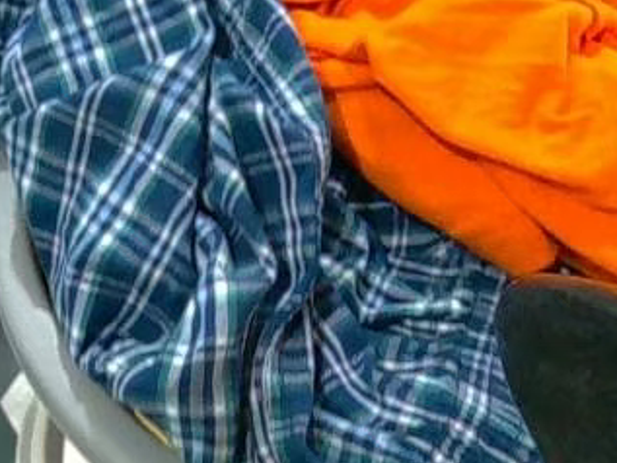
### depth from camera for the spot at <608, 26>
In cm, please. Answer in a sentence.
The camera sees the spot at <608, 26> at a depth of 24.7 centimeters.

### Estimate the distance that separates the spot at <106, 376> and the spot at <67, 2>. In cm, please. Answer in a sentence.
The Euclidean distance from the spot at <106, 376> to the spot at <67, 2> measures 11.6 centimeters.

### Estimate depth: the spot at <197, 452>. In cm, please. Answer in a sentence.
From the viewpoint of this photo, the spot at <197, 452> is 19.1 centimeters away.

### Of the spot at <67, 2> and the spot at <106, 376>, which sits deeper in the scene? Answer in a sentence.
Between the spot at <67, 2> and the spot at <106, 376>, the one lying at greater depth is the spot at <67, 2>.

### Can you tell how far the spot at <602, 397> is from the camera in cm? Tell me briefly.
The spot at <602, 397> sits 8.6 centimeters from the camera.

### Estimate the distance between the camera and the spot at <271, 65>. In cm, please. Answer in a sentence.
The distance between the camera and the spot at <271, 65> comes out to 22.5 centimeters.

